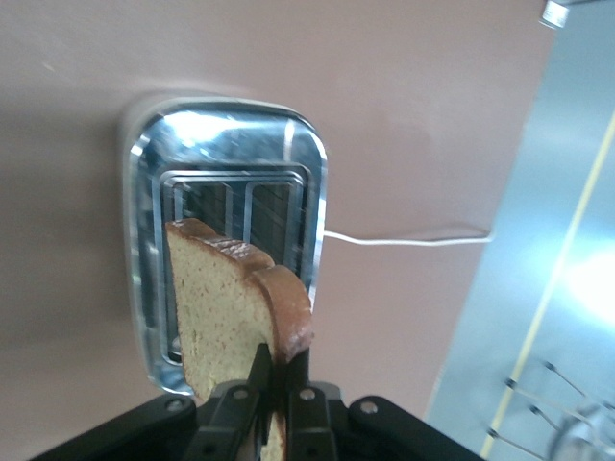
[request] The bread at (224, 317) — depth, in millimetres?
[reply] 173 mm
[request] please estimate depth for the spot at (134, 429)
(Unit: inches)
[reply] 3.9 in
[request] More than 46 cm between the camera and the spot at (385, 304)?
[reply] Yes
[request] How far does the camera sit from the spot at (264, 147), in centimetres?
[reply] 27.9 cm
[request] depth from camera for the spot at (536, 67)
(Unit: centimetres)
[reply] 64.2 cm
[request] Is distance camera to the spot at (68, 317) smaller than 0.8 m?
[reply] Yes
